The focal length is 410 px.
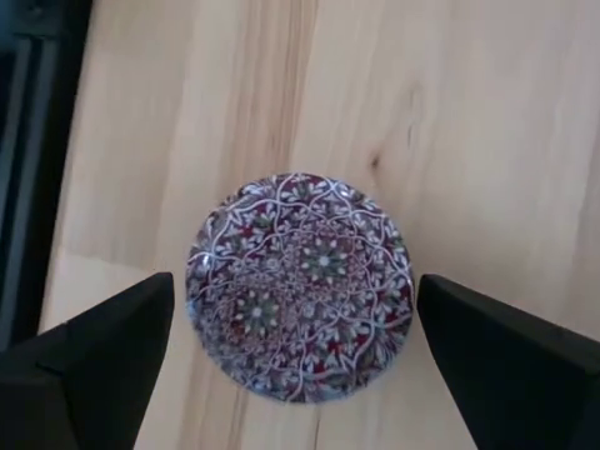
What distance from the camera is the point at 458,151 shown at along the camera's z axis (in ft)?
0.461

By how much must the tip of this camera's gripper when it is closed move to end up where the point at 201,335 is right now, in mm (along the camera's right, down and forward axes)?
(-28, 13, 0)

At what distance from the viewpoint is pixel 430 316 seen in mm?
104

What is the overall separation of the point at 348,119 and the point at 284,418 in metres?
0.110

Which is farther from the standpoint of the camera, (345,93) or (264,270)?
(345,93)

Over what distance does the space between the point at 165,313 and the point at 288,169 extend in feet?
0.237

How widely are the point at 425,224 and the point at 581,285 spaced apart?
50mm

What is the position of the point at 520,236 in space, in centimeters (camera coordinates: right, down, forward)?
(7.1, 0.4, 13.8)

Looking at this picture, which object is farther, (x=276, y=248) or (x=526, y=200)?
(x=526, y=200)

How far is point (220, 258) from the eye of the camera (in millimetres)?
109

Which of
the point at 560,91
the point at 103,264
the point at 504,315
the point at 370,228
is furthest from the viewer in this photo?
the point at 103,264

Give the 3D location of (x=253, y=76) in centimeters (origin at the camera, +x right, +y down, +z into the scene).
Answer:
(-1.8, -5.5, 15.0)

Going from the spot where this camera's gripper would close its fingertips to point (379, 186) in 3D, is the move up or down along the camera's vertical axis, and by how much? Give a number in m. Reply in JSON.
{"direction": "up", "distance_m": 0.031}

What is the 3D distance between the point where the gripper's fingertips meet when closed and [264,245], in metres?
0.016

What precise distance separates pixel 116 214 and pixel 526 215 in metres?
0.148

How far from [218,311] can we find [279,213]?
1.24 inches

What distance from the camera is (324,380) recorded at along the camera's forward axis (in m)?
0.105

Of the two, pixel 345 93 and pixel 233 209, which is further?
pixel 345 93

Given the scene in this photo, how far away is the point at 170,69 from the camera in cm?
15.5

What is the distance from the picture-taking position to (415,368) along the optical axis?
5.57 inches

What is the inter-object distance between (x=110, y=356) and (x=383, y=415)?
0.345 feet

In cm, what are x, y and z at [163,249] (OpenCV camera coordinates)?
(-5.4, 0.9, 15.4)

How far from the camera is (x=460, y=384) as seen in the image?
92 millimetres

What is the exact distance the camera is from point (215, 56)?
0.500 ft

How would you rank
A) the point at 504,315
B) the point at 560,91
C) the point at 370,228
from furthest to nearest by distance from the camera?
the point at 560,91, the point at 370,228, the point at 504,315

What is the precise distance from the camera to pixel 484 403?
0.084 m

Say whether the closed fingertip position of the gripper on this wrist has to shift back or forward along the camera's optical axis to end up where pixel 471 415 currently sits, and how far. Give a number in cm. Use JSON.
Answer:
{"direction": "back", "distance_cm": 2.1}
